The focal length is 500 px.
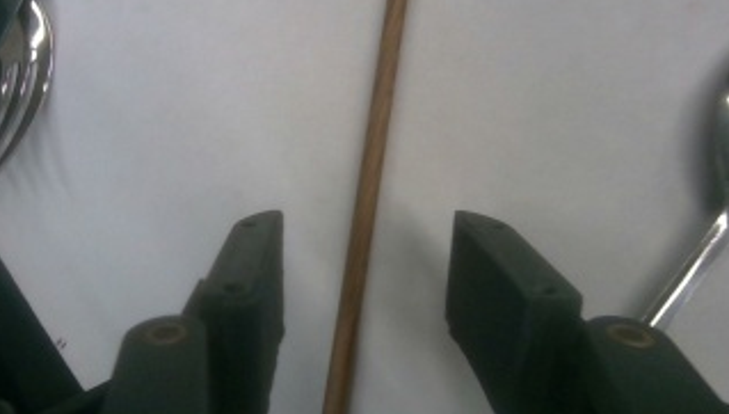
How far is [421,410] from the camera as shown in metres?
0.129

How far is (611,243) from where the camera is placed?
0.128 m

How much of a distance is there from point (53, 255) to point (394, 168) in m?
0.100

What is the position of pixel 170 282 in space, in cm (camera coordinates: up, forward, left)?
(-2.1, 13.4, 5.4)

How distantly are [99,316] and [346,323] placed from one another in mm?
70

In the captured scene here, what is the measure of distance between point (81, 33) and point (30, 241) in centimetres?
6.3

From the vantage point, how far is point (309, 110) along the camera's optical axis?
0.134 m

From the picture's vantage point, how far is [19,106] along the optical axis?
136 millimetres

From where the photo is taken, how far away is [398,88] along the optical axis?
13.3cm

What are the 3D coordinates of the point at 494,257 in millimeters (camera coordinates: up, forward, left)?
(-8, 83, -21)

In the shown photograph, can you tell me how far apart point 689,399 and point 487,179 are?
77 mm

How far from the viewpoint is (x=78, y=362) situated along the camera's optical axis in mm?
134

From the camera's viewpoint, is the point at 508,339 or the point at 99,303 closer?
the point at 508,339

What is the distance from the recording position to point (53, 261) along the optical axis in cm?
13.6

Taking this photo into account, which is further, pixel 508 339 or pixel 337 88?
pixel 337 88

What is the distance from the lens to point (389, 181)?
0.132 metres

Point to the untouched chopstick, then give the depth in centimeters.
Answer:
[364, 216], 13.1 centimeters
